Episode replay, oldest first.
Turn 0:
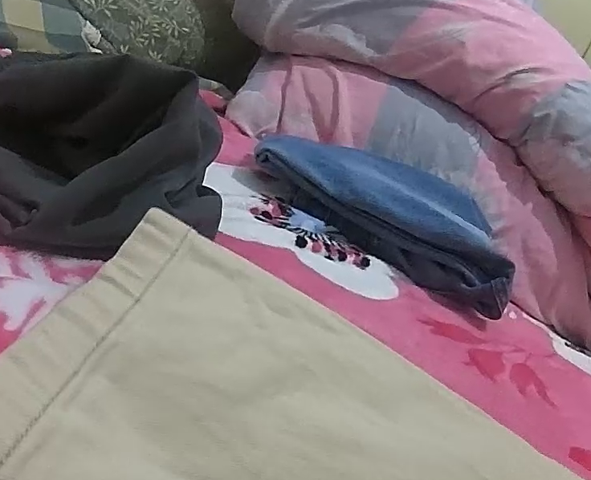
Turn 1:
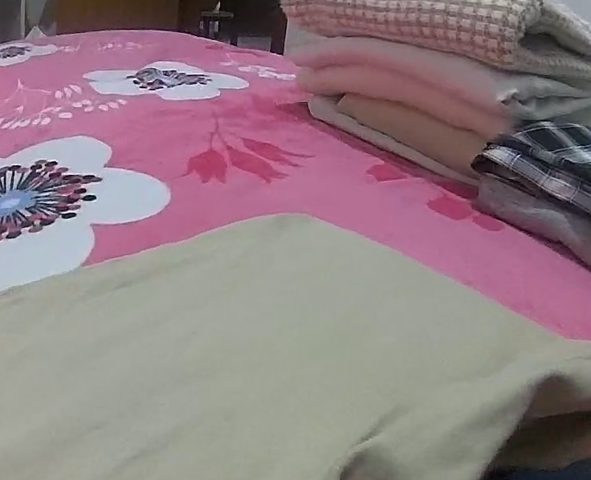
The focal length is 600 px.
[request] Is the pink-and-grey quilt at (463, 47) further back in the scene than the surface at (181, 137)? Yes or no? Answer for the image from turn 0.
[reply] yes
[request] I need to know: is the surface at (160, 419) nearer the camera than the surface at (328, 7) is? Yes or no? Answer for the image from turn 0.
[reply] yes
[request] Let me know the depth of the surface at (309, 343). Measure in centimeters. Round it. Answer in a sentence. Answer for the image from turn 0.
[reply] The range from the camera to the surface at (309, 343) is 21 cm.
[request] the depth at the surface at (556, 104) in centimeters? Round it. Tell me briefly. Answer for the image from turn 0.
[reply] The surface at (556, 104) is at a depth of 69 cm.
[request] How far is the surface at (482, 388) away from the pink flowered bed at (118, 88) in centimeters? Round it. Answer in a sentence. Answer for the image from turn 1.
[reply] The 3D distance between the surface at (482, 388) and the pink flowered bed at (118, 88) comes to 69 cm.
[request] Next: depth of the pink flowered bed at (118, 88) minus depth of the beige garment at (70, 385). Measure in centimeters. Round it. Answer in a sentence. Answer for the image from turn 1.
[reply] The additional distance from the camera to the pink flowered bed at (118, 88), beyond the beige garment at (70, 385), is 53 cm.
